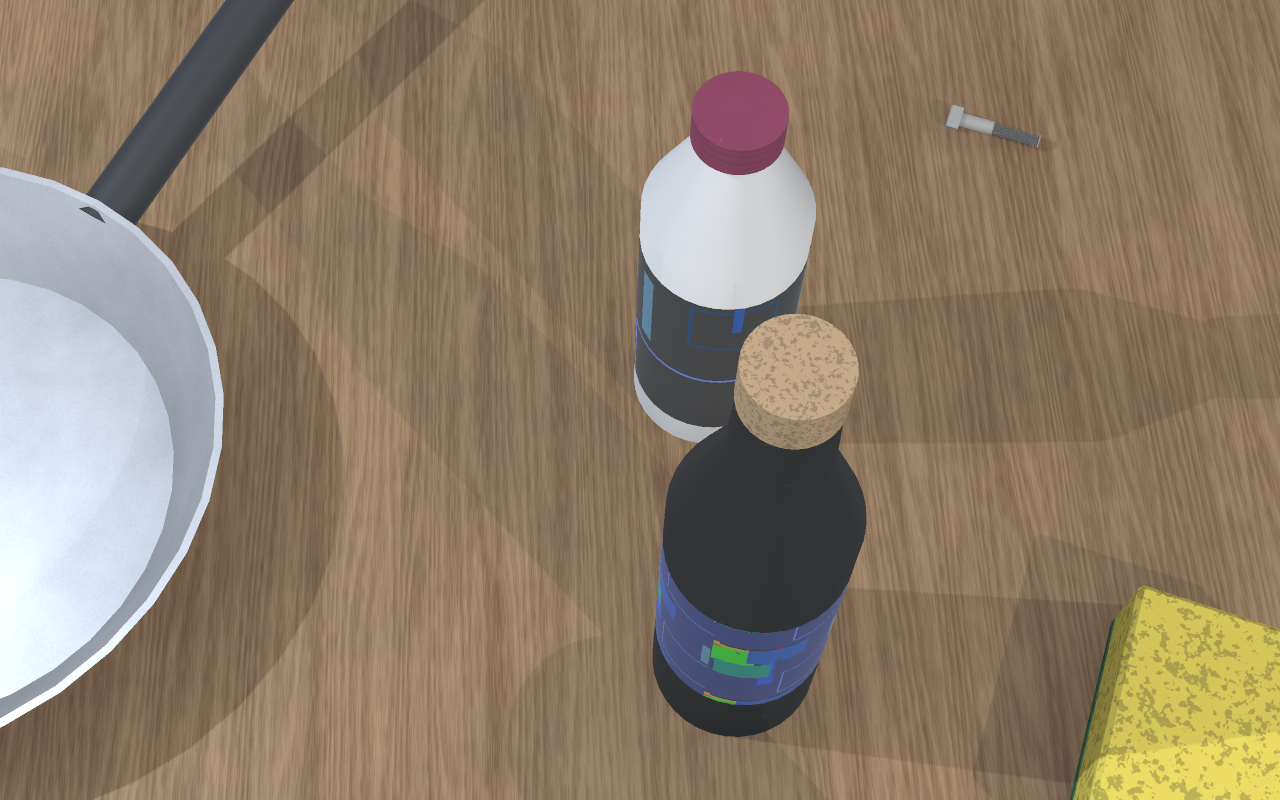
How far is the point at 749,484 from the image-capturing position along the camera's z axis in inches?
18.17

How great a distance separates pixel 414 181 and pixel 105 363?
0.483ft

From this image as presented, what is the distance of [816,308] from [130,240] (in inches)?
10.72

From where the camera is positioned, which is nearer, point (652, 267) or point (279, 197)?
point (652, 267)

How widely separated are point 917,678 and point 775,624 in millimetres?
140

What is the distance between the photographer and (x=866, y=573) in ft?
2.133

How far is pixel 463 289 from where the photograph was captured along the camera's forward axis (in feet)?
2.302

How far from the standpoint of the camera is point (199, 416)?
640 millimetres

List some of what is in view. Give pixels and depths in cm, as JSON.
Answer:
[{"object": "bolt", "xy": [988, 127], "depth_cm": 73.5}]

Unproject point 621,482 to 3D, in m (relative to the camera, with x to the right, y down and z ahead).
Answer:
(-0.007, 0.032, 0.665)

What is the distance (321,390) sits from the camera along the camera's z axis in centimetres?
68.0

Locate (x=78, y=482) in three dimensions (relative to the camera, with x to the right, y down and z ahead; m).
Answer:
(-0.214, 0.032, 0.655)

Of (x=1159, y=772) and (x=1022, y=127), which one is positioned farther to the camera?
(x=1022, y=127)

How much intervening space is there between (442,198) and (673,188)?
192 millimetres

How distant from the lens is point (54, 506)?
651 millimetres

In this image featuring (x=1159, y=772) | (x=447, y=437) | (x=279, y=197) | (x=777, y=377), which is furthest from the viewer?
(x=279, y=197)

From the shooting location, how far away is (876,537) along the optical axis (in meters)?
0.657

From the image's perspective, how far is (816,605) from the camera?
508 millimetres
